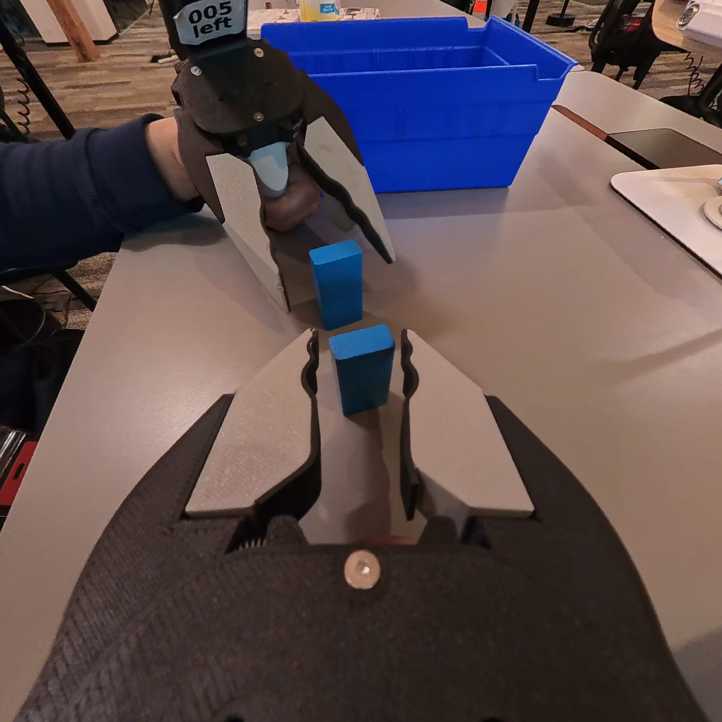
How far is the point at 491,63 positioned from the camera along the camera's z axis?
362 mm

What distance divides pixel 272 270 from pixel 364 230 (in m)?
0.070

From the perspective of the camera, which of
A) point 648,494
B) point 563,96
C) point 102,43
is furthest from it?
point 102,43

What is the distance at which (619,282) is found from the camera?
0.250 m

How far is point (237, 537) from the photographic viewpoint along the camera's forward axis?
0.059 m

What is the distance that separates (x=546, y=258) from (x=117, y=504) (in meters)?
0.353

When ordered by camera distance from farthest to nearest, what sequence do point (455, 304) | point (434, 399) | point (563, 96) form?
1. point (563, 96)
2. point (455, 304)
3. point (434, 399)

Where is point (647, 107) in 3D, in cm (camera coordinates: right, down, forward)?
(44.2, -39.1, 46.8)

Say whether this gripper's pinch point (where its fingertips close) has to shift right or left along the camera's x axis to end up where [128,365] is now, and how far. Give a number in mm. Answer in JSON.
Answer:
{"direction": "left", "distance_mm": 160}

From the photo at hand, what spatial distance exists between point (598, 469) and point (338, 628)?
0.183 metres

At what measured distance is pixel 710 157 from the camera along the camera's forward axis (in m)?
0.371

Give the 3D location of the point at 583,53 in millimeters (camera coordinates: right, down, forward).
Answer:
(2426, -3343, 3298)

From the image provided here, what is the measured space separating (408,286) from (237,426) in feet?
0.655

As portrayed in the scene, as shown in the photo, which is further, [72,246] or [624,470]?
[72,246]

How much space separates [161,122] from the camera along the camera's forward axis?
257mm

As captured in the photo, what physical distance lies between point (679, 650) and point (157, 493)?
20.6cm

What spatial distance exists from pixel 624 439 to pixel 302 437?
0.195 meters

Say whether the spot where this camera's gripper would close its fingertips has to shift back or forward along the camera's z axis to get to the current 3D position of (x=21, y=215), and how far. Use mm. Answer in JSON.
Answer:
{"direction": "forward", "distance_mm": 111}

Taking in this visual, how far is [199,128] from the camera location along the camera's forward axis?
0.183 metres

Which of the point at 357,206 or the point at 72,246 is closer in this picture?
the point at 357,206

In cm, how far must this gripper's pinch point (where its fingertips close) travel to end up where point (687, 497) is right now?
19.1

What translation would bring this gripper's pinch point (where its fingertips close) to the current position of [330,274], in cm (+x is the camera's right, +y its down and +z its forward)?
(-1.8, -3.9, 3.4)

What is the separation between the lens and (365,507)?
0.157m

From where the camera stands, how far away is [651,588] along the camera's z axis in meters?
0.136

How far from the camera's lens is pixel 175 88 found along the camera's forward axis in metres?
0.183

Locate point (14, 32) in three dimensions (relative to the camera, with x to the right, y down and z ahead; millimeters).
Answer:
(-4190, -3972, 3659)
